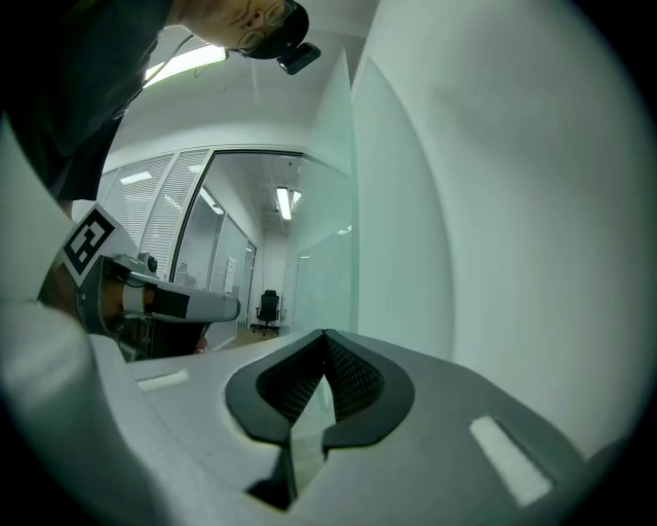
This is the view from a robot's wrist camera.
I want to know how far point (252, 153) is from the camera. Give it in cm.
Answer: 114.6 cm
How far away does point (197, 172) sit from the point where this was shot (cm)?
Answer: 98.5 cm
Point (261, 122) vs point (201, 153), which is nearer the lens?
Answer: point (201, 153)
